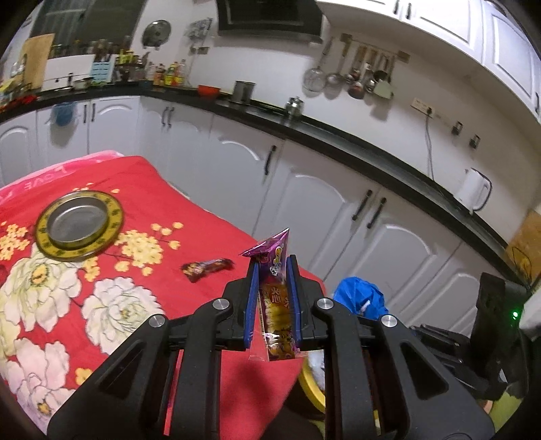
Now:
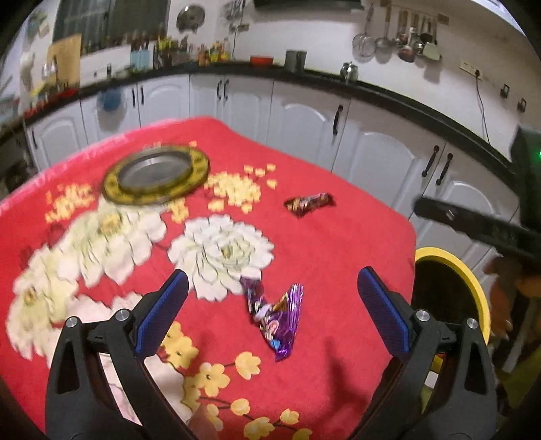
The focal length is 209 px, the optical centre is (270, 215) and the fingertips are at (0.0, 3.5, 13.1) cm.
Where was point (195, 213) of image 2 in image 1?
[104, 272]
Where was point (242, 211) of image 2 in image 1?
[143, 274]
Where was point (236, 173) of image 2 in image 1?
[144, 232]
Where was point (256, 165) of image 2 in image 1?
[164, 223]
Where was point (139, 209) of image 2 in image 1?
[61, 262]
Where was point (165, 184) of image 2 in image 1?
[83, 239]
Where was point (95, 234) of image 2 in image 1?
[29, 284]
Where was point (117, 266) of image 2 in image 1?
[45, 316]
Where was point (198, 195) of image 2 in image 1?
[109, 253]
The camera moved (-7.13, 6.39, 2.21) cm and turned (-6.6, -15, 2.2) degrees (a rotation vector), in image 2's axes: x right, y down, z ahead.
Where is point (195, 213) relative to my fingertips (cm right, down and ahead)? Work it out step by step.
In image 1: (104, 272)
Lens distortion: too large to triangulate
Estimated depth: about 25.8 cm
Right of the camera: about -9.7 cm
Down from the camera: about -0.3 cm
Offset = (right, down, depth) - fingertips = (-9.7, -0.3, 25.8) - (0.0, 3.5, 13.1) = (-9.7, -3.8, 12.7) cm
Is that point where the fingertips would close? no
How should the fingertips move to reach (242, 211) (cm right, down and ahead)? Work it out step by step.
In image 1: (143, 274)
Lens distortion: too large to triangulate
Estimated depth: about 27.5 cm
Right of the camera = (x - centre x) * depth / focal length = (242 - 270) * 27.5 / 209 = -3.7 cm
Down from the camera = (y - centre y) * depth / focal length = (211 - 215) * 27.5 / 209 = -0.5 cm
Offset = (right, down, depth) - fingertips = (-3.7, -0.5, 27.5) - (0.0, 3.5, 13.1) = (-3.7, -4.0, 14.4) cm
Is that point where the fingertips would close? no
